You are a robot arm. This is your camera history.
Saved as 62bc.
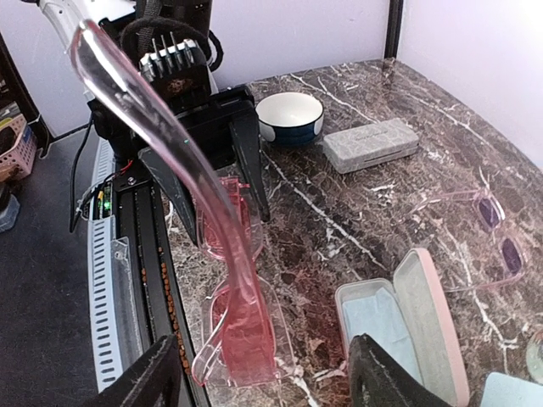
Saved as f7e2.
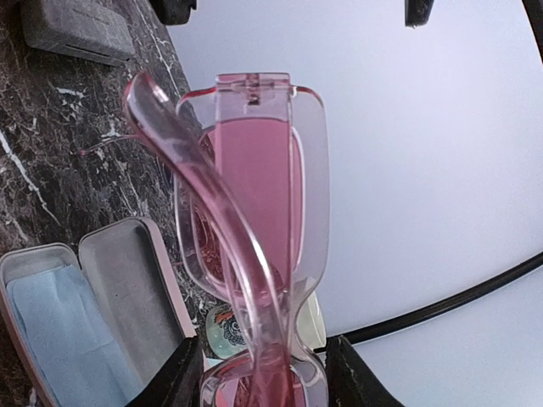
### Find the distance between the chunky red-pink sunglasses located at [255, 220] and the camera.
By my estimate, the chunky red-pink sunglasses located at [255, 220] are 7.1cm from the camera.

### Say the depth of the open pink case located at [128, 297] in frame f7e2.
The open pink case located at [128, 297] in frame f7e2 has a depth from the camera of 17.4cm.

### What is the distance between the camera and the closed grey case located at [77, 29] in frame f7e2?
By my estimate, the closed grey case located at [77, 29] in frame f7e2 is 20.6cm from the camera.

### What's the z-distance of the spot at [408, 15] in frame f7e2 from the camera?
The depth at the spot at [408, 15] in frame f7e2 is 6.4cm.

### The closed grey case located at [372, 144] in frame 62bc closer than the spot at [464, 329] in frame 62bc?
No.

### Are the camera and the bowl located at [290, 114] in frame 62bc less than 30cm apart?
No.

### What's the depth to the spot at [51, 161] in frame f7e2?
The camera is separated from the spot at [51, 161] in frame f7e2 by 19.3cm.

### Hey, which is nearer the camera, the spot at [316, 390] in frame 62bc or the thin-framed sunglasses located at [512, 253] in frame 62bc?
In the depth comparison of the spot at [316, 390] in frame 62bc and the thin-framed sunglasses located at [512, 253] in frame 62bc, the closer one is the spot at [316, 390] in frame 62bc.

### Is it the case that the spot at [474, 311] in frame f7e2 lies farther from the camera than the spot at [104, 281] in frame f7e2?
Yes.

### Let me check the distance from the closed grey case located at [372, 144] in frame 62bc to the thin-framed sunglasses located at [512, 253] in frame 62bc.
The straight-line distance between the closed grey case located at [372, 144] in frame 62bc and the thin-framed sunglasses located at [512, 253] in frame 62bc is 27.8cm.

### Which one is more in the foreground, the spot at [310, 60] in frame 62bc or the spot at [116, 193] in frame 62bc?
Weighing the spot at [310, 60] in frame 62bc against the spot at [116, 193] in frame 62bc for camera distance, the nearer is the spot at [116, 193] in frame 62bc.

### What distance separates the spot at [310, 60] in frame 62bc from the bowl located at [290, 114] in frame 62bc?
The actual distance between the spot at [310, 60] in frame 62bc and the bowl located at [290, 114] in frame 62bc is close to 40.1cm.

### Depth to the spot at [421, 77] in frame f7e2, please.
The spot at [421, 77] in frame f7e2 sits 56.1cm from the camera.

